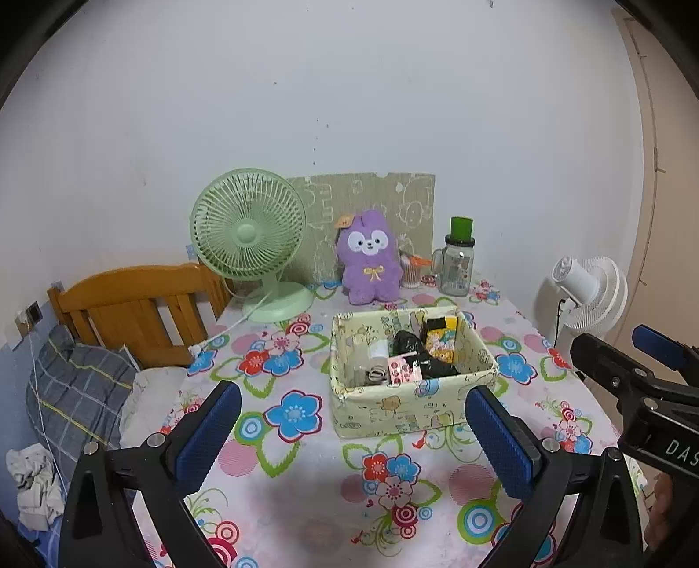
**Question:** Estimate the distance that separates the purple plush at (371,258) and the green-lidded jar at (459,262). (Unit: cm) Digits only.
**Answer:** 20.5

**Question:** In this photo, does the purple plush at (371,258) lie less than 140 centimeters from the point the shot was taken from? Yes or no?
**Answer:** Yes.

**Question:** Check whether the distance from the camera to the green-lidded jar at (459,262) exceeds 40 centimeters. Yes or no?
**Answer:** Yes.

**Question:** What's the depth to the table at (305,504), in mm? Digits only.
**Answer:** 220

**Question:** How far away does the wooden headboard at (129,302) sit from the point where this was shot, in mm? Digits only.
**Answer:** 671

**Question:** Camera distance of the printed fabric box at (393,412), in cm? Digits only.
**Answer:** 27.1

